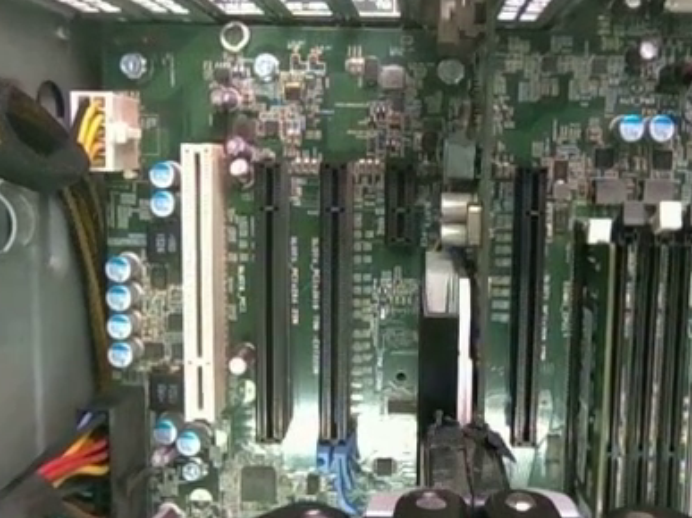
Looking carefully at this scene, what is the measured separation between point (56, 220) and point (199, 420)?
7.6 cm

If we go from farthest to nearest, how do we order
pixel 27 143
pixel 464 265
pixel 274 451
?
pixel 274 451 → pixel 27 143 → pixel 464 265

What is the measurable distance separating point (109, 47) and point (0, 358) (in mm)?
100

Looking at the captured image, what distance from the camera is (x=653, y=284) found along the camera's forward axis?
216 millimetres

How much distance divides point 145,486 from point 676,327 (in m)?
0.180

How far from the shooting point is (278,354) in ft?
0.770

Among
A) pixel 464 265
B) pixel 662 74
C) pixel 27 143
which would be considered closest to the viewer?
pixel 464 265

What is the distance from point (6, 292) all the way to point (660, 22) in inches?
8.11

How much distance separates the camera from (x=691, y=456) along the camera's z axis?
224 mm

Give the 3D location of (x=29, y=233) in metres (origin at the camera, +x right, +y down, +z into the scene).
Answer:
(-0.085, -0.007, 0.201)

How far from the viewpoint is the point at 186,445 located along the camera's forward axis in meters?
0.237

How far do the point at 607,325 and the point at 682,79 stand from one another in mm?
80

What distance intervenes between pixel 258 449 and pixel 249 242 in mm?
69

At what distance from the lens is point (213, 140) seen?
23.0 cm

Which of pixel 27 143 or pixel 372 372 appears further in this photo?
pixel 372 372

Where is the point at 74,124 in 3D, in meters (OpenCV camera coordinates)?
(-0.075, -0.038, 0.205)

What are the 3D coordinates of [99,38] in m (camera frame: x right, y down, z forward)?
(-0.078, -0.071, 0.231)

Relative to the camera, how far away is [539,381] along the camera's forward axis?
22.5 cm

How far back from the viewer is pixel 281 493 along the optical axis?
0.242 m

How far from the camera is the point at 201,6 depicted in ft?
0.672

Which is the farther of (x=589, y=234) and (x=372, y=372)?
(x=372, y=372)

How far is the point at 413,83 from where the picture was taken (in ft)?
0.725

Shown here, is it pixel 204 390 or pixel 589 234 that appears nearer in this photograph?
pixel 589 234
